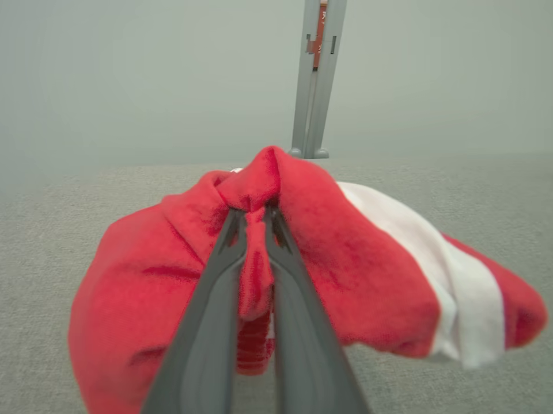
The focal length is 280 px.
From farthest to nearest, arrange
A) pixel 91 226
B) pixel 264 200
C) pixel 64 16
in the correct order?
pixel 64 16 > pixel 91 226 > pixel 264 200

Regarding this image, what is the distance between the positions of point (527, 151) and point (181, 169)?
0.975 metres

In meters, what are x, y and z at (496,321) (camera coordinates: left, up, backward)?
(-0.059, -0.031, -0.081)

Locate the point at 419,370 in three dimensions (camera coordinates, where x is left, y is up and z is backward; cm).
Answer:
(-9.2, -10.6, -19.2)

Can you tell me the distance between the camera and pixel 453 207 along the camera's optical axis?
0.337 m

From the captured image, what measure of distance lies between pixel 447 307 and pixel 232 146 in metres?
0.662

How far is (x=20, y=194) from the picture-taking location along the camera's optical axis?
0.321 meters

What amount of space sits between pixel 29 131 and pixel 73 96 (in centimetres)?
15.2

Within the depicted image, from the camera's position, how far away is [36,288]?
0.211 m

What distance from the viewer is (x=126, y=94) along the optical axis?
22.75 inches

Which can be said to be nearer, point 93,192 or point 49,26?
point 93,192

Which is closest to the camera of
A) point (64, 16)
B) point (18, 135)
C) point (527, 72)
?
point (64, 16)

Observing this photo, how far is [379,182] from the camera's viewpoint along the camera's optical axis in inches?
14.68

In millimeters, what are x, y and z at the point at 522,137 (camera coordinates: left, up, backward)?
(-671, 193, -813)

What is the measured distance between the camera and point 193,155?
695 mm

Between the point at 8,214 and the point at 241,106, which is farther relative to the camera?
the point at 241,106

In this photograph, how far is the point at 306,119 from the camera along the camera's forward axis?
2.259 feet

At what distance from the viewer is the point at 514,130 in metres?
0.796

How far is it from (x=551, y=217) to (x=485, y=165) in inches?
5.13

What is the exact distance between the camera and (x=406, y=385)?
0.185m

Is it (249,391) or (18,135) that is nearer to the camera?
(249,391)

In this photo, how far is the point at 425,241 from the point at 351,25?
62.2cm

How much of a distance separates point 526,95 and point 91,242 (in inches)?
38.86
